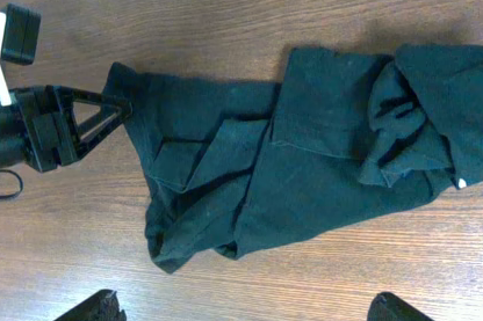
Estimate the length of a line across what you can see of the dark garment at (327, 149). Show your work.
Real size ≈ 15.5 cm
Edge pixels: (320, 49), (334, 227)
Apparent size = √((334 − 320)² + (227 − 49)²) = 179 px
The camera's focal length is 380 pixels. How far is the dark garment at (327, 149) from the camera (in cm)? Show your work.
Depth = focal length × real size / apparent size = 380 × 15.5 / 179 = 32.9 cm
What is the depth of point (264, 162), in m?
0.331
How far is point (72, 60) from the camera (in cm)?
45.7
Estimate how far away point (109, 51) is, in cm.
43.6
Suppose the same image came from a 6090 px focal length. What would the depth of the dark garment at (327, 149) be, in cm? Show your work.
Depth = focal length × real size / apparent size = 6090 × 15.5 / 179 = 527.3 cm
